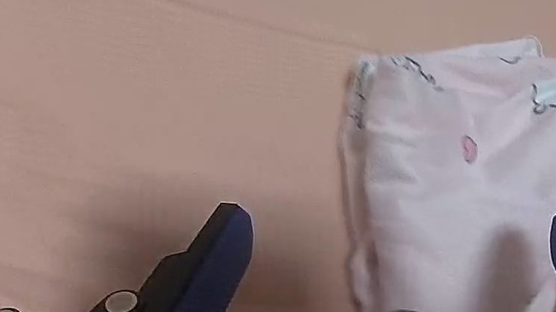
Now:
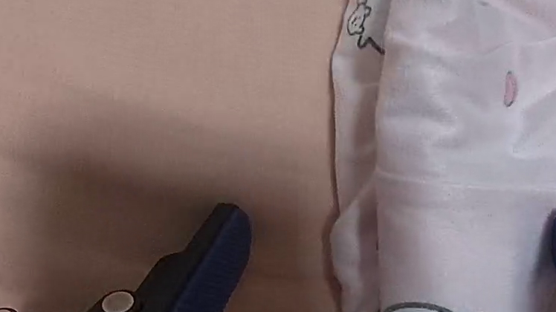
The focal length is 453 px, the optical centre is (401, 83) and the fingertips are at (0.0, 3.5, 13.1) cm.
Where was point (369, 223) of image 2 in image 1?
[373, 257]
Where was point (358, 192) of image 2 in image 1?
[364, 235]
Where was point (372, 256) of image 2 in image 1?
[377, 280]
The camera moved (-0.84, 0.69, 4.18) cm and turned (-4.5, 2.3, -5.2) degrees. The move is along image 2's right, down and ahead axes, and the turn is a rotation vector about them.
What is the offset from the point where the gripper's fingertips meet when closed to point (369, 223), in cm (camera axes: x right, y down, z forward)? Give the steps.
Match in image 1: (373, 257)
Lens distortion: too large to triangulate
Estimated depth ≈ 13.7 cm
Right of the camera ≈ -1.0 cm
Down from the camera ≈ 4.4 cm
From the fingertips = (right, down, depth) - fingertips = (-1.0, 4.4, 13.7) - (0.0, 3.5, 13.1) = (-1.0, 0.9, 0.6) cm
Would the fingertips close on that exact spot? maybe
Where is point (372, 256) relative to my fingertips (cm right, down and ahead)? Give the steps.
Match in image 1: (377, 280)
Lens distortion: too large to triangulate
Estimated depth ≈ 13.5 cm
Right of the camera ≈ -0.9 cm
Down from the camera ≈ 5.4 cm
From the fingertips = (right, down, depth) - fingertips = (-0.9, 5.4, 13.5) - (0.0, 3.5, 13.1) = (-0.9, 1.9, 0.4) cm
Would the fingertips close on that exact spot? no
